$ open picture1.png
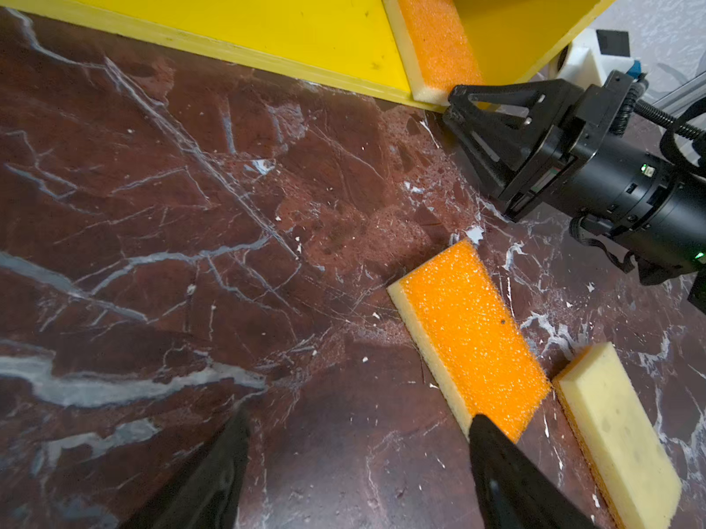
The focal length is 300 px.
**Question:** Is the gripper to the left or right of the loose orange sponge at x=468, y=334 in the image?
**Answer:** left

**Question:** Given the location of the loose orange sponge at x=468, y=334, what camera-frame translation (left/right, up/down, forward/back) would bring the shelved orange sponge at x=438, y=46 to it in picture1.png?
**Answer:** right by 0.4 centimetres; down by 21.1 centimetres; back by 5.5 centimetres

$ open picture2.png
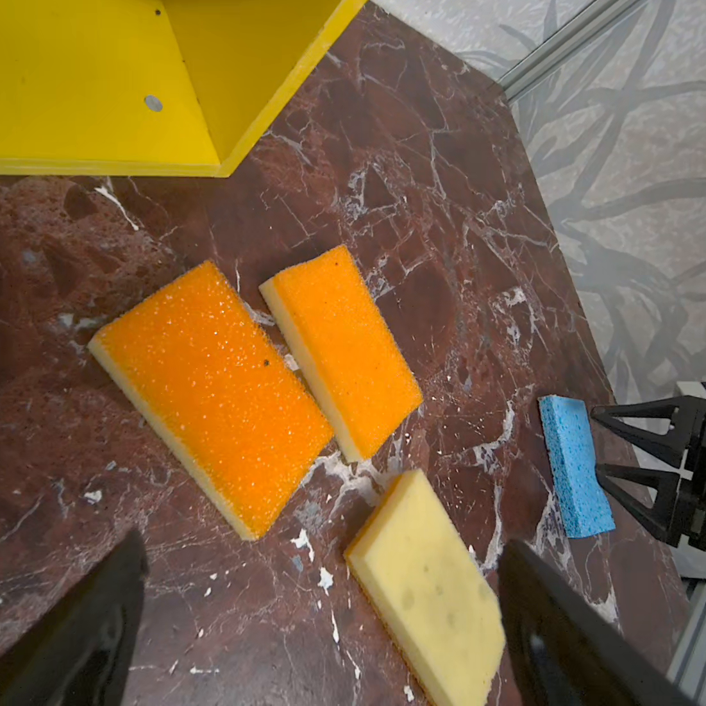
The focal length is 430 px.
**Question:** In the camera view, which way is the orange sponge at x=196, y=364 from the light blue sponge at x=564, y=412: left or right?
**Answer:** left

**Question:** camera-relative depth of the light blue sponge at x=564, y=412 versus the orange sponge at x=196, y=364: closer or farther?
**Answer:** farther

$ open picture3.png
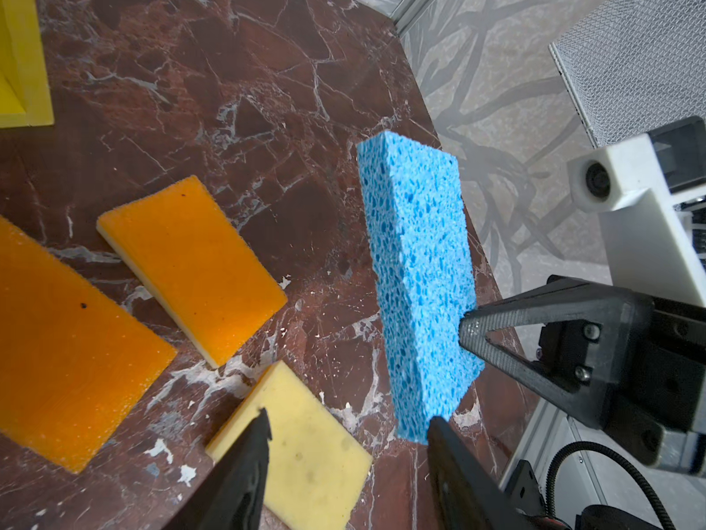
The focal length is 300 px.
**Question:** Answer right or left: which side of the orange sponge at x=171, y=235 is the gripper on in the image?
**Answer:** right

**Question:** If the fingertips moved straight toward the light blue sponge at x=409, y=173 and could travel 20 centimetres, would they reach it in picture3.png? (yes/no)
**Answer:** yes

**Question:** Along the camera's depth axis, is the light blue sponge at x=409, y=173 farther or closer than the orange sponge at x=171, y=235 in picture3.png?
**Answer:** closer

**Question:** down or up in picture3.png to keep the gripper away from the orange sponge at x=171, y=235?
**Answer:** down

